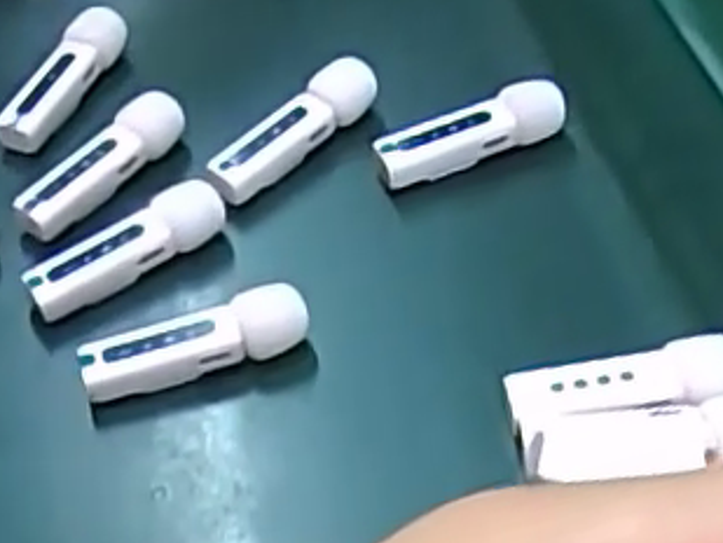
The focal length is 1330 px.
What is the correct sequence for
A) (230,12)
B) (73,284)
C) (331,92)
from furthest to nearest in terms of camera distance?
(230,12) → (331,92) → (73,284)

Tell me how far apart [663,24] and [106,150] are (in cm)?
20.4

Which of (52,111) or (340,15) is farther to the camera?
(340,15)

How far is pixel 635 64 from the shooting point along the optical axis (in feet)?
1.58

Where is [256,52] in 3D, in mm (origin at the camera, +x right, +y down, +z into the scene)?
(-41, -85, 513)

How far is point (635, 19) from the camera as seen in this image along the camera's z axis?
47.7cm

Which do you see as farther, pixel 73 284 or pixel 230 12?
pixel 230 12

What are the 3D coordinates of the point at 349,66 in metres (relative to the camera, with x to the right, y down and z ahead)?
(-0.004, -0.067, 0.436)

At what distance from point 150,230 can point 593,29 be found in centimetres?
18.2

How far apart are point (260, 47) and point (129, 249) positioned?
0.475 feet

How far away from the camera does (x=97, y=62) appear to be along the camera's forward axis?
1.516ft

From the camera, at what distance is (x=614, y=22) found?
18.76 inches

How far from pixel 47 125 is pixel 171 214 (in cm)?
7.2

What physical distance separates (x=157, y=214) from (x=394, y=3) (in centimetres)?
15.0

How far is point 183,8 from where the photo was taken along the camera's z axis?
51.0cm

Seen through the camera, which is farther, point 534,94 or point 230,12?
point 230,12

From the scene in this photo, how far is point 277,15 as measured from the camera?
514mm

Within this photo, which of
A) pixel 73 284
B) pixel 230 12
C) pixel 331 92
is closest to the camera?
pixel 73 284

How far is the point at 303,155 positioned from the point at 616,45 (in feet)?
0.42

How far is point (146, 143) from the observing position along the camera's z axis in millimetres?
426

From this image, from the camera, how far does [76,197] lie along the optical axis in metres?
0.42

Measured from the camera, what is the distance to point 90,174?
419 millimetres

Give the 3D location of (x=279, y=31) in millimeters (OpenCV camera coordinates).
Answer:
(-32, -93, 515)
